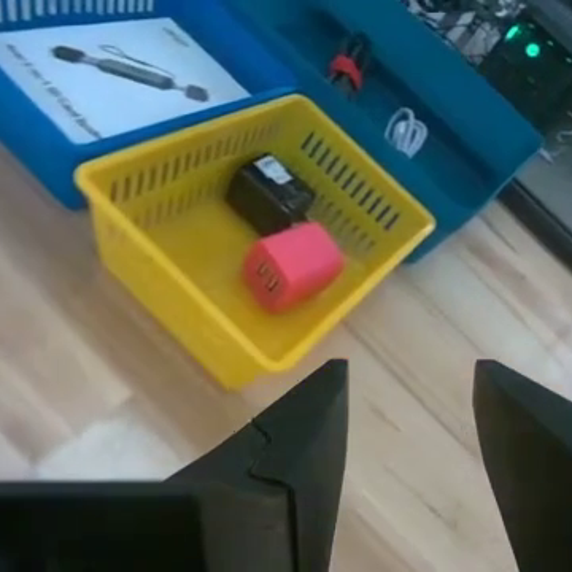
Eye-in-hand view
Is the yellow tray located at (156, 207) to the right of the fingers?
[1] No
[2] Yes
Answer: 1
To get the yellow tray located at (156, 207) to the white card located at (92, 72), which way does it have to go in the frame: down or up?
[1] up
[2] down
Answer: 1
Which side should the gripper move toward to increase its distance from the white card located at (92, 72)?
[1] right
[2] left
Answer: 1
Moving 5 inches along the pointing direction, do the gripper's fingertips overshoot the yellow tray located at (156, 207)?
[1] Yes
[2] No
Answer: 2
